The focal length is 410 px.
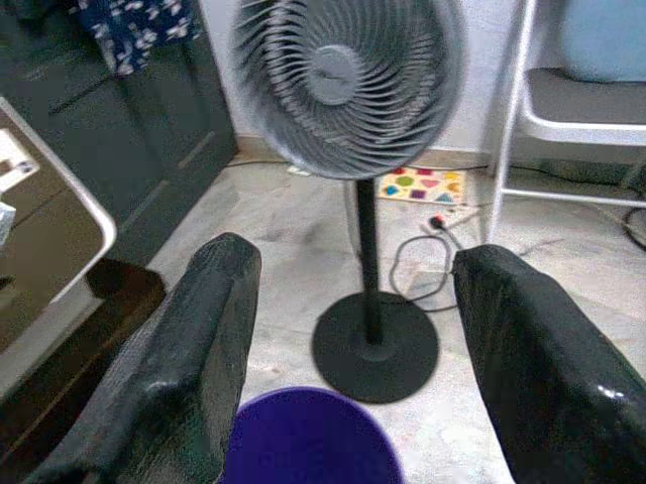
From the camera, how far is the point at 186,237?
4.313 feet

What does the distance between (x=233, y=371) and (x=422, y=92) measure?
405 mm

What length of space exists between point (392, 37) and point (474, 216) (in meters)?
0.902

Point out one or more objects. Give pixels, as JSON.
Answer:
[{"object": "bin", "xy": [308, 444]}]

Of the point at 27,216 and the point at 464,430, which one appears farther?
the point at 464,430

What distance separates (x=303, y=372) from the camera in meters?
0.924

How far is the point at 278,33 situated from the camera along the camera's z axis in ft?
1.453

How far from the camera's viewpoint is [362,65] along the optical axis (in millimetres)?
423

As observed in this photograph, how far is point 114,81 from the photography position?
1064 mm

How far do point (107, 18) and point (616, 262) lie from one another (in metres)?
1.324

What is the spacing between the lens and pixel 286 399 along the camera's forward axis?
586mm

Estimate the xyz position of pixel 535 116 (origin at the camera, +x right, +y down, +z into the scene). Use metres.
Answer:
(0.453, -0.259, 0.862)

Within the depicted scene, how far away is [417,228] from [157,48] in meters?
0.914

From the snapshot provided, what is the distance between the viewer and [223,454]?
0.245 feet

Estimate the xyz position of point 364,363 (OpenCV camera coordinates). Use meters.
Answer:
(0.098, 0.272, 0.900)

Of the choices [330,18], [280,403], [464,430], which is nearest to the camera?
[330,18]

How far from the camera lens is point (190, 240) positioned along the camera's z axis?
1304mm

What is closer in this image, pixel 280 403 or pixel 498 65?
pixel 280 403
